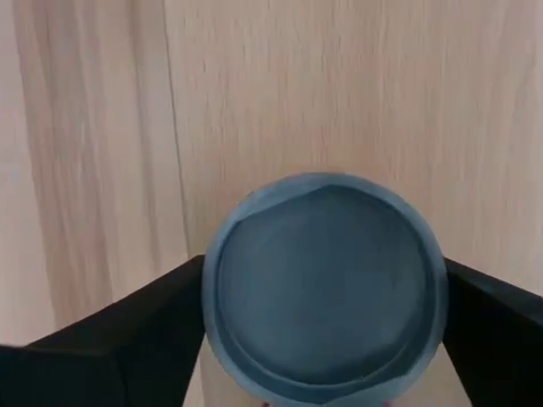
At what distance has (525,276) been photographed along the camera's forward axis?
0.135 meters

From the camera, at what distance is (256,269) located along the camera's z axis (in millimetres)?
98

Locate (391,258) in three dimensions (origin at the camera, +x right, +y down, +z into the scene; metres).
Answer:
(0.033, 0.015, 0.098)

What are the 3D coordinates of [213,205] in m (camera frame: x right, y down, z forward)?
(-0.020, 0.001, 0.129)

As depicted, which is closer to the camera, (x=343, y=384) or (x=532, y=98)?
(x=343, y=384)

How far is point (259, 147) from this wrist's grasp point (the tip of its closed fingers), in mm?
46

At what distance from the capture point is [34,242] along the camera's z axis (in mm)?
173

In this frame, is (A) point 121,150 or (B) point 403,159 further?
(A) point 121,150

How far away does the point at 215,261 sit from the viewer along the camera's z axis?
0.311ft

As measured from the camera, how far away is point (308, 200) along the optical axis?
3.79 inches

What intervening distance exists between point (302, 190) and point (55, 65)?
13.5 centimetres

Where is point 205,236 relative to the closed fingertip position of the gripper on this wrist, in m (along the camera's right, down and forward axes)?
(-0.039, -0.007, 0.022)

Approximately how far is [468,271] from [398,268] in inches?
0.68

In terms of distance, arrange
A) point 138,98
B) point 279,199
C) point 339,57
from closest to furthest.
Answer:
point 279,199 < point 339,57 < point 138,98

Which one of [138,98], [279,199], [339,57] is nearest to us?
[279,199]

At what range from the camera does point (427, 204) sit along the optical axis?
0.428ft

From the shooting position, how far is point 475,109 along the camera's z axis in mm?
127

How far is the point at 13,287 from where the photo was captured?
6.91 inches

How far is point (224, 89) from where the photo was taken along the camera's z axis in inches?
4.88

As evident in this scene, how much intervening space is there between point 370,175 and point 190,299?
2.94 inches

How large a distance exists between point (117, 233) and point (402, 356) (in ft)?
0.437

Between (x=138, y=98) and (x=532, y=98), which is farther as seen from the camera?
(x=138, y=98)

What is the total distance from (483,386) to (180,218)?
134 mm

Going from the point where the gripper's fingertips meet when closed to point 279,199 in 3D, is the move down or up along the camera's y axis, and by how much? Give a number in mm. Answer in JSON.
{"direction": "up", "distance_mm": 20}

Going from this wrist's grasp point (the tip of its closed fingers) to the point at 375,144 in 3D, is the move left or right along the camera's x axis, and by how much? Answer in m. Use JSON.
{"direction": "right", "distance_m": 0.020}

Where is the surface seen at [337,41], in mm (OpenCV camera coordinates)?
(22, -54, 123)

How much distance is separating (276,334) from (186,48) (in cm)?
9.4
